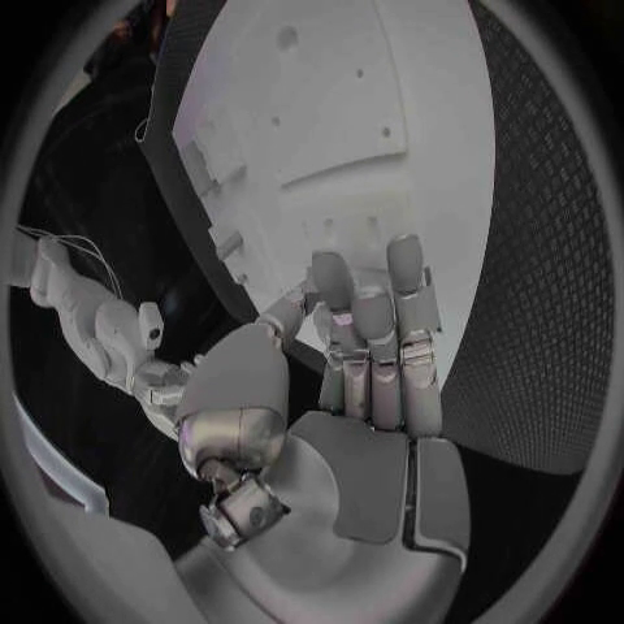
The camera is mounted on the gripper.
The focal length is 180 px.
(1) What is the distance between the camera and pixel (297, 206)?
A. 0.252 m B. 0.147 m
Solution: B
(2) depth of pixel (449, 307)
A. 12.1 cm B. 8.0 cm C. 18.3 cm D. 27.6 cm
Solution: A
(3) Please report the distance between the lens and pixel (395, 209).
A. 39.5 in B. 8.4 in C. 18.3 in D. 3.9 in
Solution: D
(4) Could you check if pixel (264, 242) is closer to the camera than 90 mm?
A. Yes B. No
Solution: B
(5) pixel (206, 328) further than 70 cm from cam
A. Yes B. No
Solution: A
